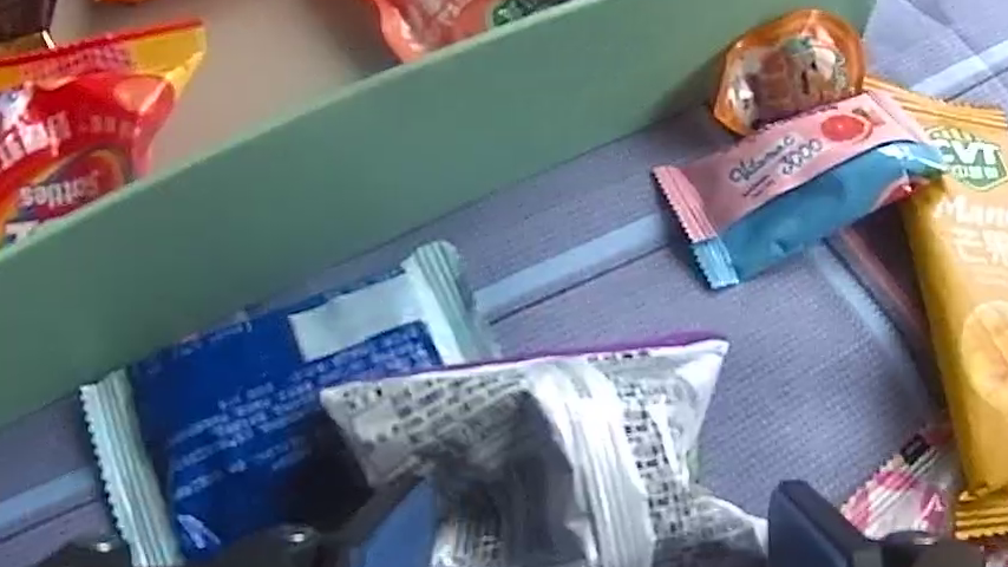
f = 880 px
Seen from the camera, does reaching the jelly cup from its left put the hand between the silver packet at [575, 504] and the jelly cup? yes
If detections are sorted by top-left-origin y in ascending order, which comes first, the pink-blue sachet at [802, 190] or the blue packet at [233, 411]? the pink-blue sachet
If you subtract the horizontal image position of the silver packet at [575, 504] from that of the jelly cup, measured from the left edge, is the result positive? yes
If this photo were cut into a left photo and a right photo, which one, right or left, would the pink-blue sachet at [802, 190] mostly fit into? right
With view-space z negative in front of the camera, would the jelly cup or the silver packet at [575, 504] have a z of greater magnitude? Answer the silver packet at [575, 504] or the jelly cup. the jelly cup
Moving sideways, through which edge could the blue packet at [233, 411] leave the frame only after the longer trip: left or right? right
